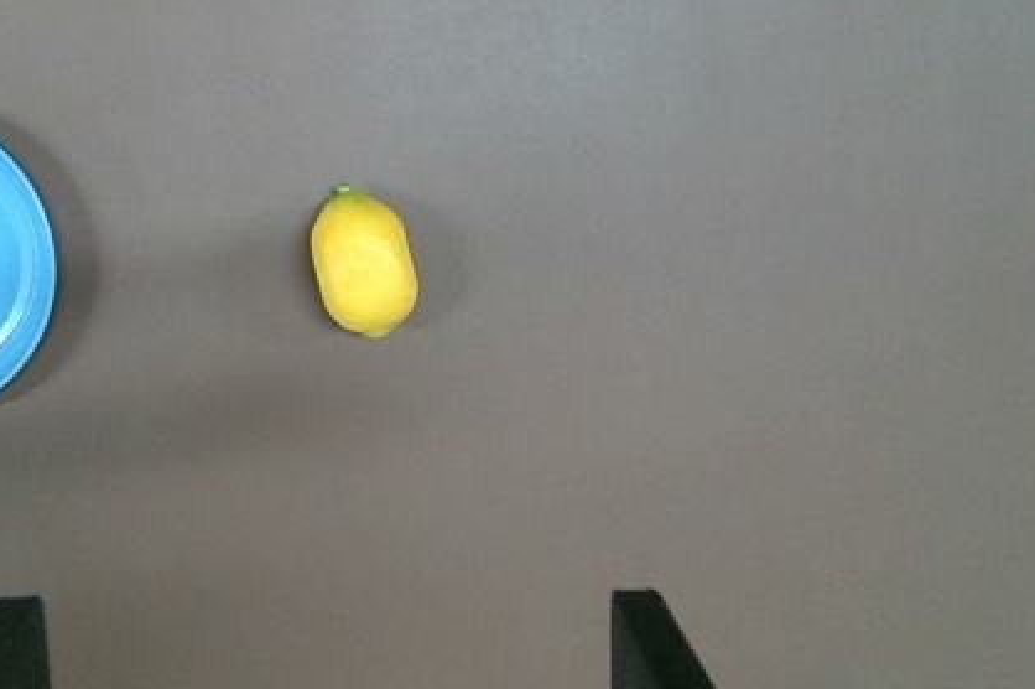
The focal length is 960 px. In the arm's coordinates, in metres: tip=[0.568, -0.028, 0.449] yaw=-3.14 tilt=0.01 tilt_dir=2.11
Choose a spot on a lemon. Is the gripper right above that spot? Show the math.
Lemon: at (365, 266)
Going straight down, the gripper lands at: (366, 275)
Offset right in the picture ~ 0.000 m
Offset up in the picture ~ 0.006 m
Picture right, in the arm's axes = (cos(yaw), sin(yaw)) = (cos(-3.14), sin(-3.14)) = (-1.000, -0.002)
Picture up, in the arm's axes = (-sin(yaw), cos(yaw)) = (0.002, -1.000)
Move = offset right * picture right + offset up * picture up = 0.000 * (-1.000, -0.002) + 0.006 * (0.002, -1.000) = (0.000, -0.006) m
New position = tip + move = (0.568, -0.028) + (0.000, -0.006) = (0.568, -0.034) m
Distance to move = sqrt(0.000**2 + (-0.006)**2) = 0.006 m
Lined up (within 0.02 m)? 0.006 < 0.02, so yes
